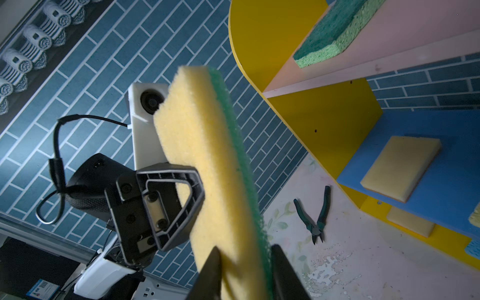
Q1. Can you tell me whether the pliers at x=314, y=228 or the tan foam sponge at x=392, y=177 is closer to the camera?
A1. tan foam sponge

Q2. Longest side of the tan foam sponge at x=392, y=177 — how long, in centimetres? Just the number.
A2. 12

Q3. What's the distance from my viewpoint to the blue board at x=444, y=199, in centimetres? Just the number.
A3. 25

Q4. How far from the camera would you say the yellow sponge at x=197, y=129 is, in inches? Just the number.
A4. 3

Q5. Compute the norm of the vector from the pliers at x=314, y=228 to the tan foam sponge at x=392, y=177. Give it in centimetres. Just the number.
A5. 28

